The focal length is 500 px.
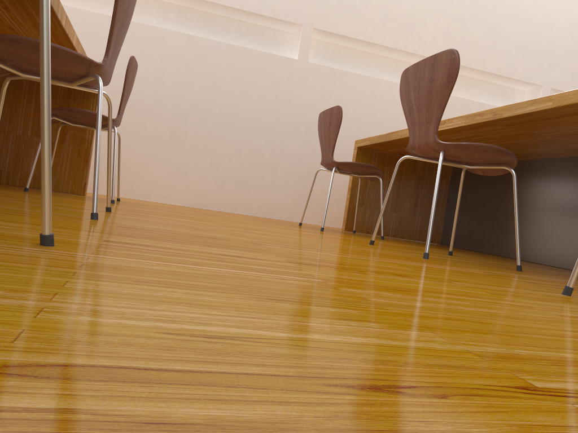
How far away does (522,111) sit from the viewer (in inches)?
71.7

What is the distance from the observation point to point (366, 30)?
153 inches

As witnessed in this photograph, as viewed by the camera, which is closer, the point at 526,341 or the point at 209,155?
the point at 526,341

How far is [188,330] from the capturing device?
0.35m

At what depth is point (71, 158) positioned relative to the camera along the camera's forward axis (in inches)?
105

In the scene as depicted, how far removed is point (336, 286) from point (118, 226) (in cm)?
61

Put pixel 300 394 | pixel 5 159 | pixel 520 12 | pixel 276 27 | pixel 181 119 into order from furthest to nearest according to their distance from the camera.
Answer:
pixel 520 12, pixel 276 27, pixel 181 119, pixel 5 159, pixel 300 394

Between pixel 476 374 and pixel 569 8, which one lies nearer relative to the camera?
pixel 476 374

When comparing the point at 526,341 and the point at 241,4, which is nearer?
the point at 526,341

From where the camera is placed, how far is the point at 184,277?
1.86 feet

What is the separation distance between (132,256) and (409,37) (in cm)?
380

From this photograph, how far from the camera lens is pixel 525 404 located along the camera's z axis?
298 mm

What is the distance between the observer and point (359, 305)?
556 millimetres

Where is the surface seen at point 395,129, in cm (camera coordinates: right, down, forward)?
(85, -69, 399)

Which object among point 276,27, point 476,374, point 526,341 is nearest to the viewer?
point 476,374

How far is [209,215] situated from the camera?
8.56 feet

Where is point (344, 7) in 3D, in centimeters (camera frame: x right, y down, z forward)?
(42, -160, 382)

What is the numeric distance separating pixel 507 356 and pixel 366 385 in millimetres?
188

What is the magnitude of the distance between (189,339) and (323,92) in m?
3.65

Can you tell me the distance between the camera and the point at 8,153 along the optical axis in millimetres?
2584

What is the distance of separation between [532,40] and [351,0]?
1.67 meters

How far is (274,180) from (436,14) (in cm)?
189

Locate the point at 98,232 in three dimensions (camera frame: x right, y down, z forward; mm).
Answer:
(-349, 29, 916)
